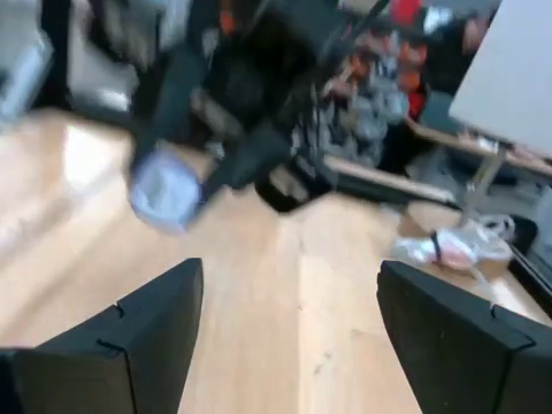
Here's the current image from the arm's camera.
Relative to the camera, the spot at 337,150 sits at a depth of 221 centimetres.
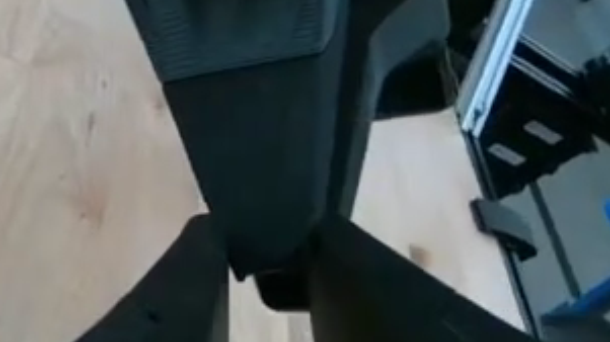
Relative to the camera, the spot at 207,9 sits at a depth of 11 centimetres.
